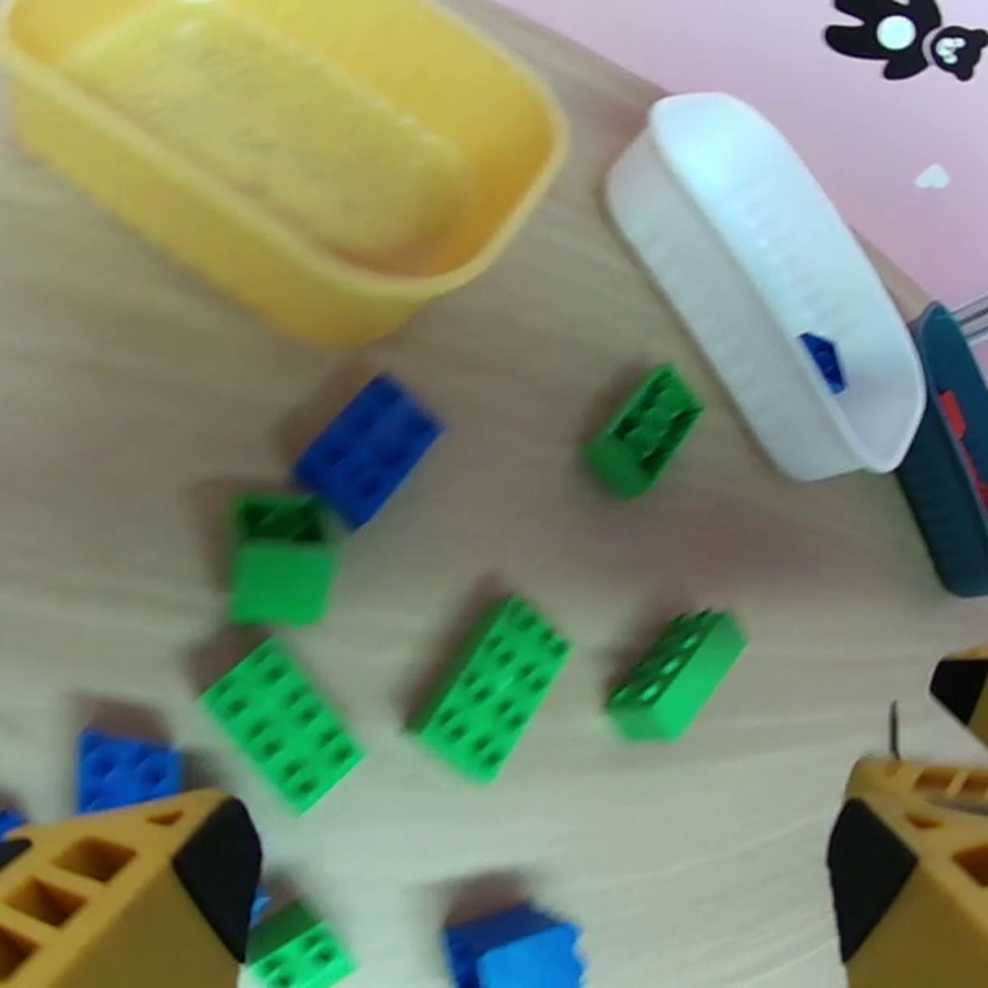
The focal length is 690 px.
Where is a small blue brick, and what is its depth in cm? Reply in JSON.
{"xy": [359, 460], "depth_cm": 22.5}
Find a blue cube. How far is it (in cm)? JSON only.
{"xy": [517, 948], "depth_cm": 19.5}
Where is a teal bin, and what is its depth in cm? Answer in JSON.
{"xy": [977, 543], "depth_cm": 43.9}
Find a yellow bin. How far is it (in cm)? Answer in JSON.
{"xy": [340, 160], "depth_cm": 26.7}
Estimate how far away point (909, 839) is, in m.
0.07
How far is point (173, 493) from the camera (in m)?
0.20
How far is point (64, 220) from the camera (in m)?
0.20
